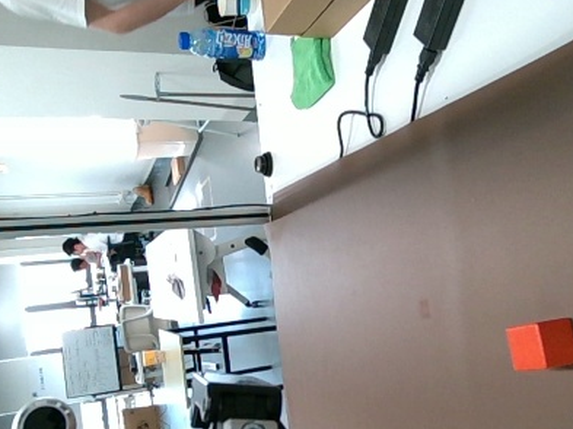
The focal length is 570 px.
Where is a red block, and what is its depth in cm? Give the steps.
Pixel: (541, 345)
Opposite edges: (538, 323), (547, 367)
Size in pixels = √((547 − 538)² + (367 − 323)²) = 45 px
Physical size ≈ 4.6 cm
Distance = focal length × physical size ÷ size in pixels = 570 × 4.6 ÷ 45 = 58.3 cm
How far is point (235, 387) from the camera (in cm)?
22.2
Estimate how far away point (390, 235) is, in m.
0.92
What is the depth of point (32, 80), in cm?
260.0
